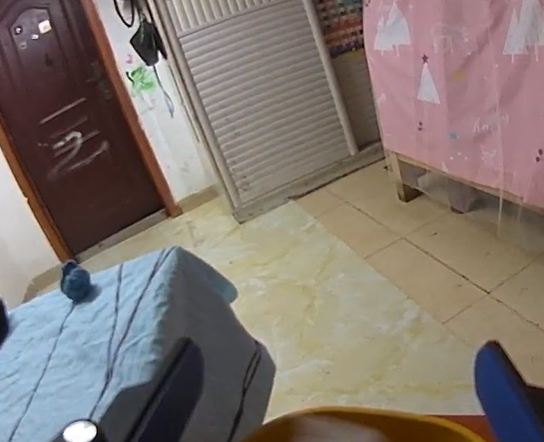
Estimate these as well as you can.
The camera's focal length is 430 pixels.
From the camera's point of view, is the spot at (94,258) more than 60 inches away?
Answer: yep
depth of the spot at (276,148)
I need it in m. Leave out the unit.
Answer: 2.226
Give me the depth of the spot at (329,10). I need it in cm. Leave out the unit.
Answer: 209.4
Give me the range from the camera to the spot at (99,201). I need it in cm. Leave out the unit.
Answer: 267.8
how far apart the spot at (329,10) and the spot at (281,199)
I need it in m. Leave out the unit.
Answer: 1.062
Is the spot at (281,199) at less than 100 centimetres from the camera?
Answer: nope
